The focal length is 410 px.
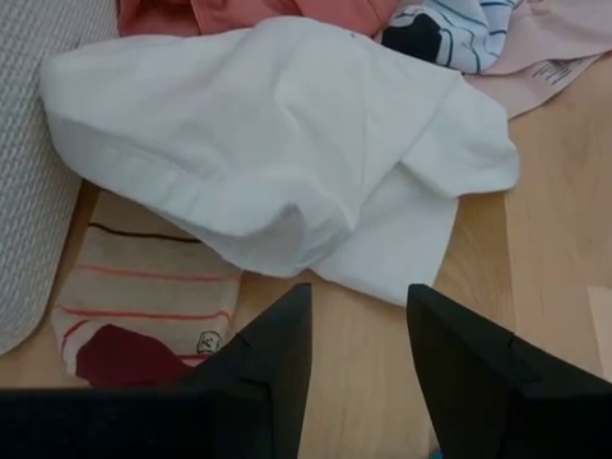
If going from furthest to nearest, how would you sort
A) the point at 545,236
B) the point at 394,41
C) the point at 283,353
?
1. the point at 394,41
2. the point at 545,236
3. the point at 283,353

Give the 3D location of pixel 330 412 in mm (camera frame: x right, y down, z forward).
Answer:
(11, 77, 173)

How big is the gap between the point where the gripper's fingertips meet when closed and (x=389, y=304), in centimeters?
9.5

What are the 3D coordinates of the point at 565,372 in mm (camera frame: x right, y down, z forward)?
(40, 22, 61)

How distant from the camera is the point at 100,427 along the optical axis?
0.037 m

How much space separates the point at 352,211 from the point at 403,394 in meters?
0.084

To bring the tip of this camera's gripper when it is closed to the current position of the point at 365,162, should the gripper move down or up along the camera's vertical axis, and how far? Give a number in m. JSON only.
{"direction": "up", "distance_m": 0.052}

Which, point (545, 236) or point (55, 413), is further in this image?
point (545, 236)

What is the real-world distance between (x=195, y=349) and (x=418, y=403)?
0.098m

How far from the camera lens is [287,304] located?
92mm

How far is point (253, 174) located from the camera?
0.563 feet

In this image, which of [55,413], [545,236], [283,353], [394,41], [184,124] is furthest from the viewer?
[394,41]

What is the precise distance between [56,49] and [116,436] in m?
0.212

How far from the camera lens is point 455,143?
0.228 meters

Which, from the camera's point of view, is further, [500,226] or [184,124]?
[500,226]

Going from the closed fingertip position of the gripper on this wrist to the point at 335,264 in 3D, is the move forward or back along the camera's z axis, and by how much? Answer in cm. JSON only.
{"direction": "forward", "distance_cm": 8.5}

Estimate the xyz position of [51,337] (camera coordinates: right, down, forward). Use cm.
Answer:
(-10.8, 4.6, 17.9)

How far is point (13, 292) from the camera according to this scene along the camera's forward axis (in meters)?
0.173

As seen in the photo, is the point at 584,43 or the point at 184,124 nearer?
the point at 184,124

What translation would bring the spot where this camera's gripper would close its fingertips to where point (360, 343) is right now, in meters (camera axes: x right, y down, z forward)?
(0.010, 0.032, 0.079)

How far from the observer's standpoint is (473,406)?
69 mm

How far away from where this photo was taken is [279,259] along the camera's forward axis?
16.6 centimetres

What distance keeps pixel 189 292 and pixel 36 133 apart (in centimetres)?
9.5

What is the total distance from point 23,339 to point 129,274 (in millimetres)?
49

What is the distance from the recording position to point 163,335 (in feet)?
0.571

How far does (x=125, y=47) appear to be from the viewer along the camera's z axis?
19.9cm

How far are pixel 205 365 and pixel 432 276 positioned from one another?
147 mm
